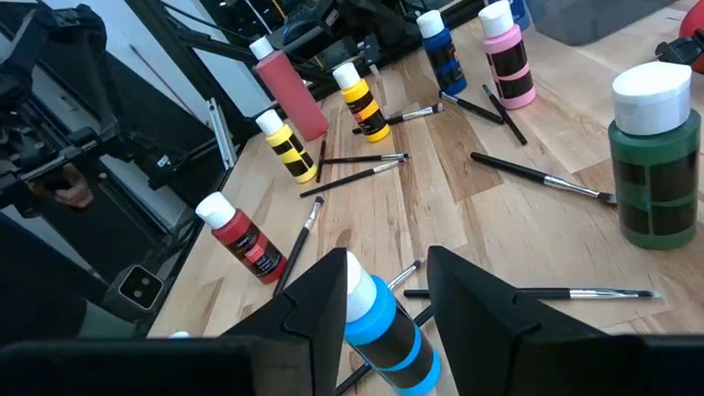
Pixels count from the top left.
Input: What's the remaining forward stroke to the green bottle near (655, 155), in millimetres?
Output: About 63 mm, forward only.
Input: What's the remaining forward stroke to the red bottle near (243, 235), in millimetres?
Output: About 193 mm, forward only.
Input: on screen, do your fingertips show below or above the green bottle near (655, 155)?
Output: In the camera image, the fingertips are below the green bottle near (655, 155).
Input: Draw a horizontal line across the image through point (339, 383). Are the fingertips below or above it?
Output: The fingertips appear above point (339, 383) in the image.
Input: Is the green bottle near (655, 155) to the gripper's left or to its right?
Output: right
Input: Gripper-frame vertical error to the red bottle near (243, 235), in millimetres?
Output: It's 89 mm down.
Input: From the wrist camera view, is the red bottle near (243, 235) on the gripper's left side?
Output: Yes
